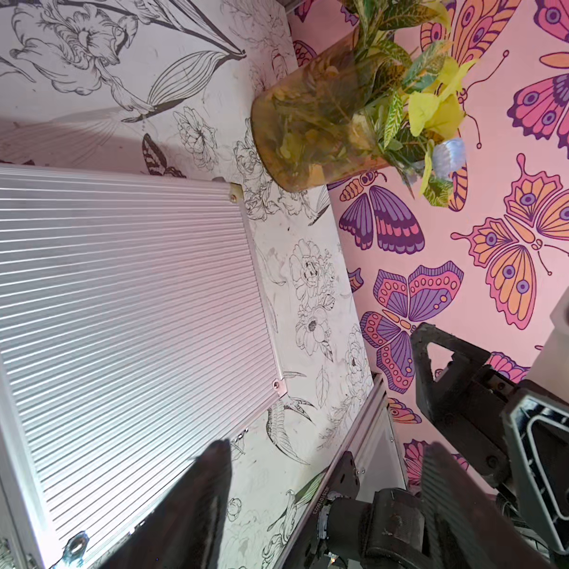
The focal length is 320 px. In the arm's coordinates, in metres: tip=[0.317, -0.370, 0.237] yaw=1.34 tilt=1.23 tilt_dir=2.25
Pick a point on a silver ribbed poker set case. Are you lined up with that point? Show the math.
Silver ribbed poker set case: at (90, 281)
Spot straight below the gripper: (65, 437)
Error right in the picture: about -0.008 m (measured parallel to the ground, though from here the point appears right of the landing spot)
Error up in the picture: about 0.083 m
Picture right, in the arm's axes = (cos(yaw), sin(yaw)) = (cos(1.34), sin(1.34)) = (0.229, 0.973)
Picture up, in the arm's axes = (-sin(yaw), cos(yaw)) = (-0.973, 0.229)
Move = error right * picture right + error up * picture up = -0.008 * (0.229, 0.973) + 0.083 * (-0.973, 0.229) = (-0.083, 0.011) m
Goal = tip + move = (0.317, -0.370) + (-0.083, 0.011) = (0.234, -0.359) m
Length of the move = sqrt((-0.083)^2 + 0.011^2) = 0.084 m
Lined up (within 0.02 m)? 0.084 >= 0.02, so no
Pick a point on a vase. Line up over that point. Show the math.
Vase: at (314, 137)
Spot straight below the gripper: (65, 437)
Error right in the picture: about 0.170 m
Error up in the picture: about 0.315 m
Picture right, in the arm's axes = (cos(yaw), sin(yaw)) = (cos(1.34), sin(1.34)) = (0.229, 0.973)
Picture up, in the arm's axes = (-sin(yaw), cos(yaw)) = (-0.973, 0.229)
Move = error right * picture right + error up * picture up = 0.170 * (0.229, 0.973) + 0.315 * (-0.973, 0.229) = (-0.268, 0.238) m
Goal = tip + move = (0.317, -0.370) + (-0.268, 0.238) = (0.049, -0.132) m
Length of the move = sqrt((-0.268)^2 + 0.238^2) = 0.358 m
Lined up before the move (within 0.02 m)? 0.358 >= 0.02, so no
